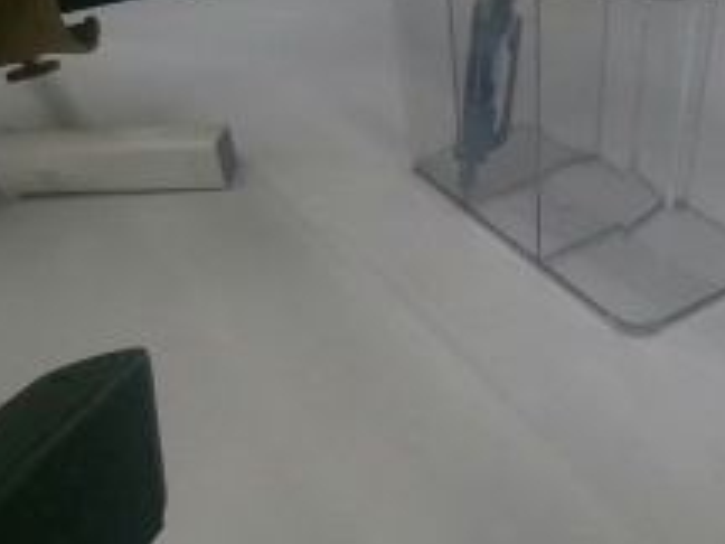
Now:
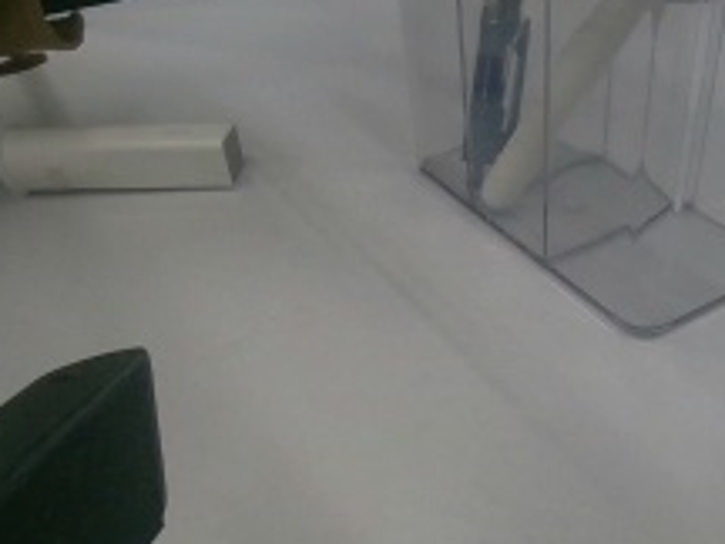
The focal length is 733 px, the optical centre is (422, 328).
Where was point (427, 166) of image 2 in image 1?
[420, 165]
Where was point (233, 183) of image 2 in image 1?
[226, 184]
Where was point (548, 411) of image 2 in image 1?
[543, 409]
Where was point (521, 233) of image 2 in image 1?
[515, 231]
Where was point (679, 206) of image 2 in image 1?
[672, 203]
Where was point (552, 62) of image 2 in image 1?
[543, 60]
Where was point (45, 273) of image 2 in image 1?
[39, 276]
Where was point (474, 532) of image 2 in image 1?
[470, 531]
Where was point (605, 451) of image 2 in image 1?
[600, 449]
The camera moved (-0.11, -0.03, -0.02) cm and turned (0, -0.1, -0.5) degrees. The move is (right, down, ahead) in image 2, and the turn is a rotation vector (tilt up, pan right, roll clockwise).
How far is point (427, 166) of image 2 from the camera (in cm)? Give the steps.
In image 1: (420, 165)
Lens distortion: small
Without the rotation = (420, 165) rotated by (0, 0.1, 0.5) degrees = (423, 165)
Disparity in x = 423 − 427 = -4 px, too small to triangulate
Depth by eye ≈ 26.7 cm
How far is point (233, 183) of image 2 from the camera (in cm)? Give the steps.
In image 1: (226, 184)
Lens distortion: small
Without the rotation = (226, 184) rotated by (0, 0.1, 0.5) degrees = (229, 182)
Disparity in x = 229 − 233 = -4 px, too small to triangulate
Depth by eye ≈ 28.1 cm
